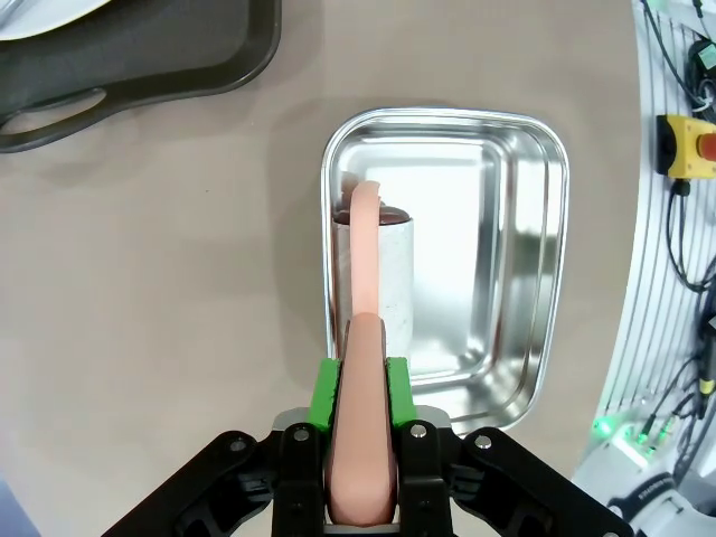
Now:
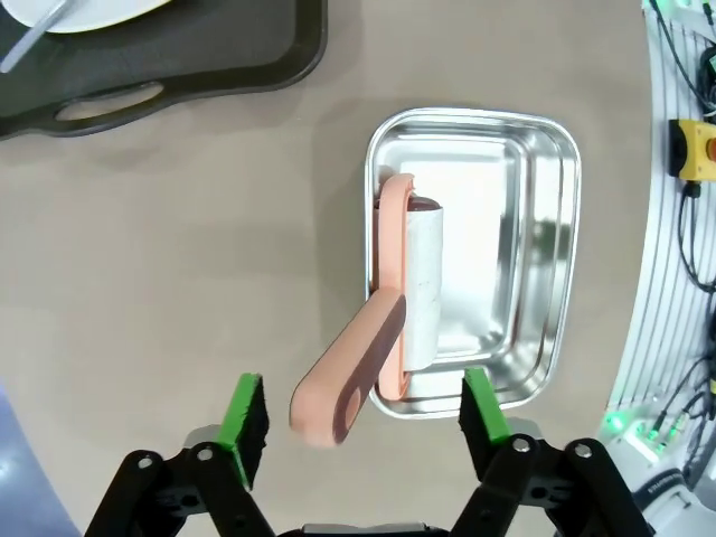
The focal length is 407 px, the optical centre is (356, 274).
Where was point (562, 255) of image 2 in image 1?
[548, 268]
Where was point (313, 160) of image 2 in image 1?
[269, 169]
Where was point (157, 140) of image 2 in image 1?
[103, 152]
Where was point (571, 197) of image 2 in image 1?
[557, 203]
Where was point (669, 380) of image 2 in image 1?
[658, 382]
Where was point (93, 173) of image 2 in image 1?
[41, 189]
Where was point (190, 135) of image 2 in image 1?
[137, 146]
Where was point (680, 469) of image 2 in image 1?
[671, 472]
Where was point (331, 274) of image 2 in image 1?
[293, 293]
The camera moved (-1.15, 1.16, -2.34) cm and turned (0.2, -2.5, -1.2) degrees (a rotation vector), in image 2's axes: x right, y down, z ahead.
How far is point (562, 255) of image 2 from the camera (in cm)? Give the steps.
Match in image 1: (548, 268)
Lens distortion: too large to triangulate
Depth by eye ≈ 23.0 cm
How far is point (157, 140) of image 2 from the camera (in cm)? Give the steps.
Match in image 1: (103, 152)
Lens distortion: too large to triangulate
Depth by eye ≈ 23.4 cm
